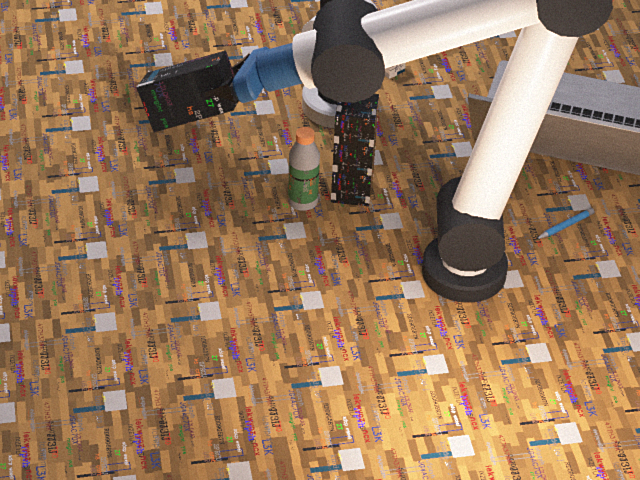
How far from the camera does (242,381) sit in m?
2.546

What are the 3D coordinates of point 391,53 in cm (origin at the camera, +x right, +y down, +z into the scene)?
(10.0, -26.1, 236.9)

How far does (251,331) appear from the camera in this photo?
2.622m

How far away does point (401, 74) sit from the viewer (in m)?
3.105

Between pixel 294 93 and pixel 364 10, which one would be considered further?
pixel 294 93

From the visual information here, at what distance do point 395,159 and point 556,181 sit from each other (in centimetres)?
27.9

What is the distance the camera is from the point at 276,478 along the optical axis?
2414mm

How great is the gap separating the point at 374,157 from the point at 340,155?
9.4cm

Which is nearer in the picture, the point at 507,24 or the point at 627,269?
the point at 507,24

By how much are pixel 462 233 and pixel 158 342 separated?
49.4 centimetres

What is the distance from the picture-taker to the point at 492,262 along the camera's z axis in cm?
263.2

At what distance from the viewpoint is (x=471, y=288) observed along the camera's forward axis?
265.9 cm

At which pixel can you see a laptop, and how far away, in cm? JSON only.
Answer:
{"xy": [579, 130], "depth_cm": 278.1}

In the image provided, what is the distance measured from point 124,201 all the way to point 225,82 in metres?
0.476

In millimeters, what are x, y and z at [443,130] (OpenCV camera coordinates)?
(218, -193, 2992)

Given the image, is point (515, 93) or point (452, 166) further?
point (452, 166)

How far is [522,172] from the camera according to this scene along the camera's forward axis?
9.570ft

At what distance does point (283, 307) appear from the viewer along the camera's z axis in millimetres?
2662
